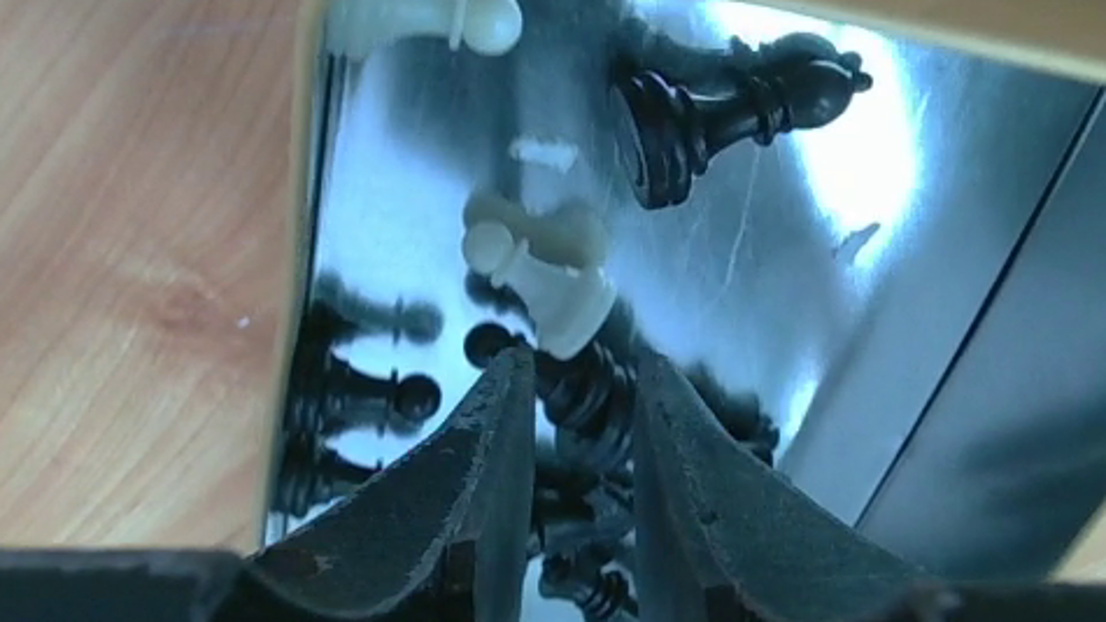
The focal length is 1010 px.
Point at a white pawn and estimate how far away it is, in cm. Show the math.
Pixel: (564, 292)
Edges: (495, 222), (593, 337)
Span in the image = sqrt((593 - 495)^2 + (337 - 222)^2) = 151 px
Real span: about 2.4 cm
Distance = focal length * real span / span in the image = 1010 * 2.4 / 151 = 16.1 cm
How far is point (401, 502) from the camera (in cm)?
8.9
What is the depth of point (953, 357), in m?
0.182
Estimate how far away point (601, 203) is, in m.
0.160
